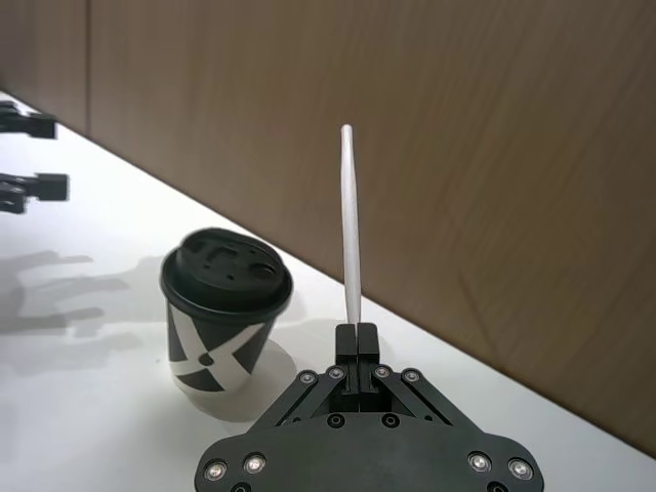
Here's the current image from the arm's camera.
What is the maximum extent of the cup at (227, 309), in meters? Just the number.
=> 0.112
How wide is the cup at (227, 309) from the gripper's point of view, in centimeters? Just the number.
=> 7.9
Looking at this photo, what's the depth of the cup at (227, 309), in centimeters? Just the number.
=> 24.4
